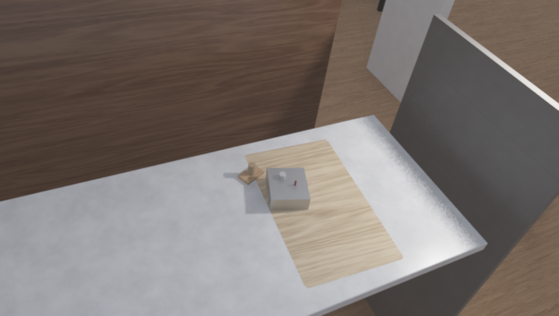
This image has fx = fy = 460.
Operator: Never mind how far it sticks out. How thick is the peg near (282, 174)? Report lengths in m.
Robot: About 0.017 metres
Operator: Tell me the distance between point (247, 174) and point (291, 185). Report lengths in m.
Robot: About 0.126 metres
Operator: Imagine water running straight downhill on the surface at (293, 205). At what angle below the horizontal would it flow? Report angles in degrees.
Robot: About 90°
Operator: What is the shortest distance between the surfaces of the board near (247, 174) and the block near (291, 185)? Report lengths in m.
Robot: About 0.015 metres
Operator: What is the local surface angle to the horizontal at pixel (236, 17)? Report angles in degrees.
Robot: About 90°
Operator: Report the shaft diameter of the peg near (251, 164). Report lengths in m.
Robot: About 0.019 metres
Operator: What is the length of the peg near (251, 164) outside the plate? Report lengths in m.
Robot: About 0.033 metres
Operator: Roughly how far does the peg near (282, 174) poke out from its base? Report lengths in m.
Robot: About 0.012 metres
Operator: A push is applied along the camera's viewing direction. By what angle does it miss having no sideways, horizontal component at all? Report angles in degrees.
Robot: About 45°
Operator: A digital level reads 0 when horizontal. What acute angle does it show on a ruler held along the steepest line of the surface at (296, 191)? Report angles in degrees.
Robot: About 0°
